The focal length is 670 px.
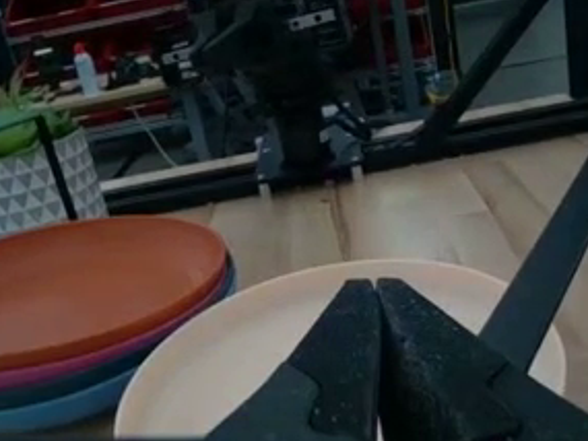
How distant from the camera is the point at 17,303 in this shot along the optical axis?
0.426 m

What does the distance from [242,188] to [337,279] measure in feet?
1.434

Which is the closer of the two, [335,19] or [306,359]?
[306,359]

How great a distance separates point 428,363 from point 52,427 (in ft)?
1.003

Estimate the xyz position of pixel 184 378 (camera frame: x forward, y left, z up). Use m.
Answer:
(0.326, 0.052, -0.075)

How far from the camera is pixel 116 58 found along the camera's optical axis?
3430 millimetres

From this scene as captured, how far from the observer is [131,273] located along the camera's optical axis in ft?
1.437

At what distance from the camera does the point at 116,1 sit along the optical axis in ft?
12.233

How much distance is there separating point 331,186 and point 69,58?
2996mm

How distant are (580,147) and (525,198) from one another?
151 mm

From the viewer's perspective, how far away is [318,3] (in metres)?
0.575

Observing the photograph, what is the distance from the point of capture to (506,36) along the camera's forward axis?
0.717m

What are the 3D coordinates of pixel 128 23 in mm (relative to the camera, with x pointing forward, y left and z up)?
(3655, 899, 1078)

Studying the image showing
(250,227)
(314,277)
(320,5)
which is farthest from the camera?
(250,227)

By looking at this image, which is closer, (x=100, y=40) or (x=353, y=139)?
(x=353, y=139)

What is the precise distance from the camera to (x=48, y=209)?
0.663 meters

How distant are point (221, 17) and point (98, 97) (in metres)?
2.431

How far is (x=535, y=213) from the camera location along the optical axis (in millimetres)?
579

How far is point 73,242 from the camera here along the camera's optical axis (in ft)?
1.577

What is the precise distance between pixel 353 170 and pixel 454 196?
0.145m

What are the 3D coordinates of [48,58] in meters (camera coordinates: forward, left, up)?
(3.275, 1.192, 0.790)

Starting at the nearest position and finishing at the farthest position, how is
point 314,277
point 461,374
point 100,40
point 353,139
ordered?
point 461,374, point 314,277, point 353,139, point 100,40

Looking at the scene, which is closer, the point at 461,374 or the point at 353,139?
the point at 461,374
